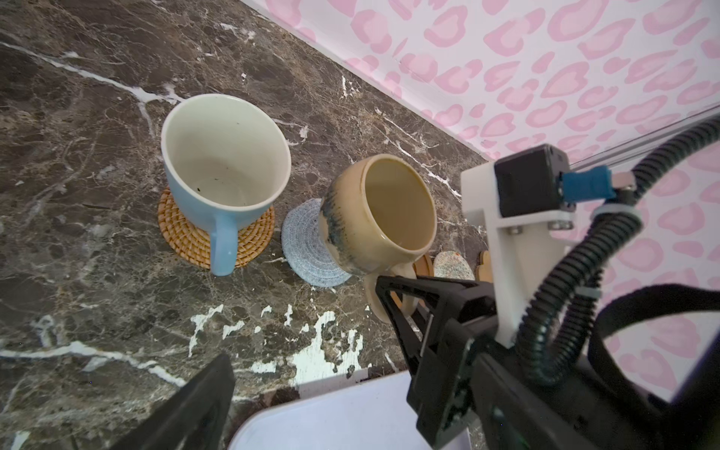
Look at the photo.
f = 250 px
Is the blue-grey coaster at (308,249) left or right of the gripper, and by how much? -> Left 4.7cm.
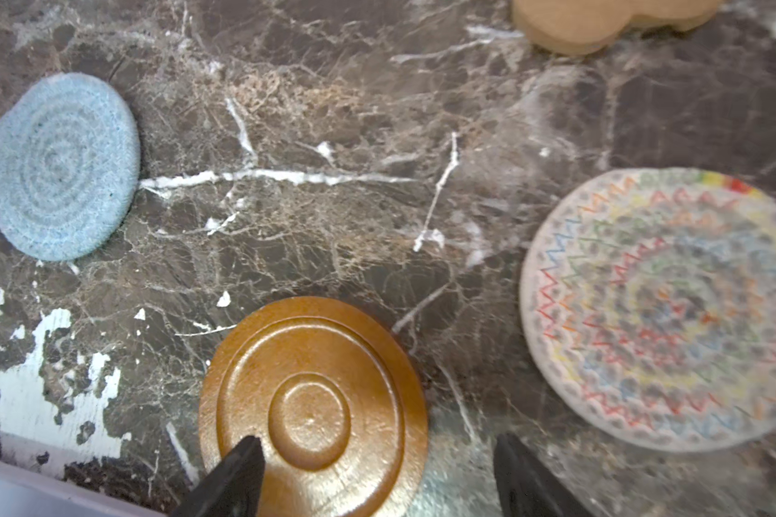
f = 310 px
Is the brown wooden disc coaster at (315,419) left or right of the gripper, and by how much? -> Left 2.8cm.
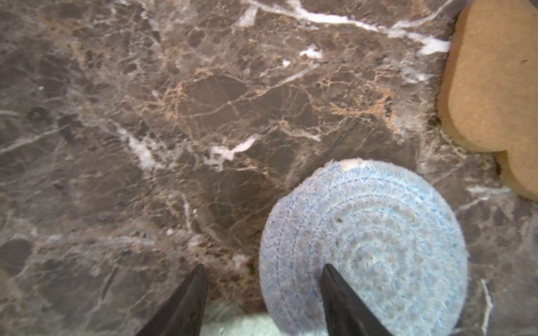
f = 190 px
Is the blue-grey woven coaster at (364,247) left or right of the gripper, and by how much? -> Right 5.3cm.
